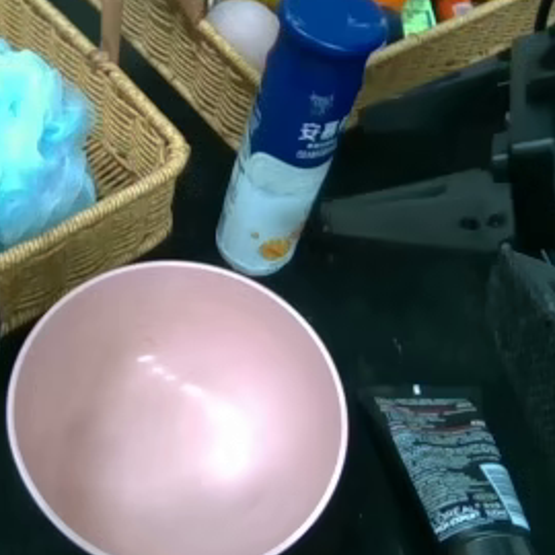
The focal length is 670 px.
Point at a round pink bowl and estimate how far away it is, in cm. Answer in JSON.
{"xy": [175, 408], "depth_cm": 35.2}
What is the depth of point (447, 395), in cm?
38.1
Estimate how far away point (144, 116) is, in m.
0.39
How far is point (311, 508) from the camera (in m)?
0.28
